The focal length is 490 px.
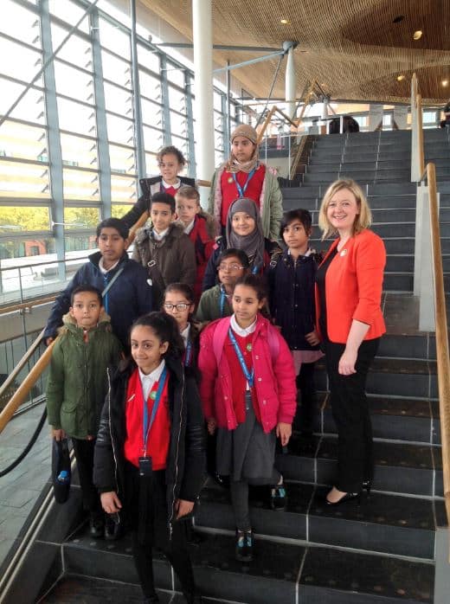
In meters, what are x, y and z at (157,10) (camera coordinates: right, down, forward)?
(-1.69, -7.32, 12.28)

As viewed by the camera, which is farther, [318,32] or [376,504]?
[318,32]

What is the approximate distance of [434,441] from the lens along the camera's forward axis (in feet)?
9.50

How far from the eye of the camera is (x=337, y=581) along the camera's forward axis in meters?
2.28

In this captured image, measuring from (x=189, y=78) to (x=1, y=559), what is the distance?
1515 centimetres

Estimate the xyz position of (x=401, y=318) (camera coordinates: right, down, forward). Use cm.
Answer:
(140, 13, 389)

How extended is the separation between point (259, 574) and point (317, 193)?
506 centimetres

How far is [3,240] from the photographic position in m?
8.91

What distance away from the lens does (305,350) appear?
2.82 meters

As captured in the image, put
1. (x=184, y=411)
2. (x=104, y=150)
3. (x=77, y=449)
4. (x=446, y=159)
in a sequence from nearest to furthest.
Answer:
(x=184, y=411), (x=77, y=449), (x=446, y=159), (x=104, y=150)

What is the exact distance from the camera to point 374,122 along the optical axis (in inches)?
430

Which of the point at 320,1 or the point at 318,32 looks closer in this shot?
the point at 320,1

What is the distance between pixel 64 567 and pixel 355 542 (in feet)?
5.14

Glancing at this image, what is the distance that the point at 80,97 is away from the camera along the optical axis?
10766mm

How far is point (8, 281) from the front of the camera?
7223mm

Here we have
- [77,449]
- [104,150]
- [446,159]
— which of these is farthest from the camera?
[104,150]

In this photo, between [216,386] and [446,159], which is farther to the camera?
[446,159]

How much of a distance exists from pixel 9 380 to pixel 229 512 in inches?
56.3

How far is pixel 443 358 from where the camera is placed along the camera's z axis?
76.1 inches

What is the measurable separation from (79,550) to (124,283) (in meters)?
1.48

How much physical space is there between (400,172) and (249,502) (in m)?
5.99

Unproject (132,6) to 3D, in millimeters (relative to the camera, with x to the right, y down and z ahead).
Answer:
(-1927, -6178, 10211)

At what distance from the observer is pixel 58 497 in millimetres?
2584
